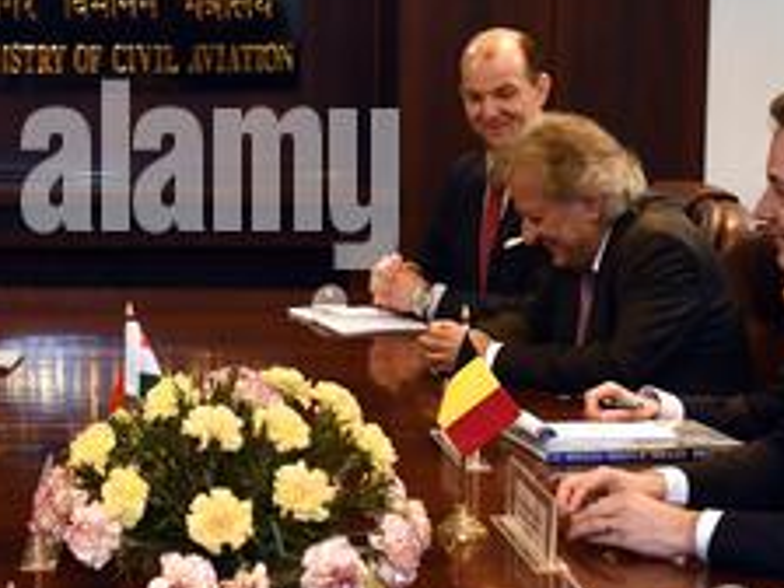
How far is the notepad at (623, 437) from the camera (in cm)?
272.7
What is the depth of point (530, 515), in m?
2.209
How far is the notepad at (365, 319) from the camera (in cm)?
430.1
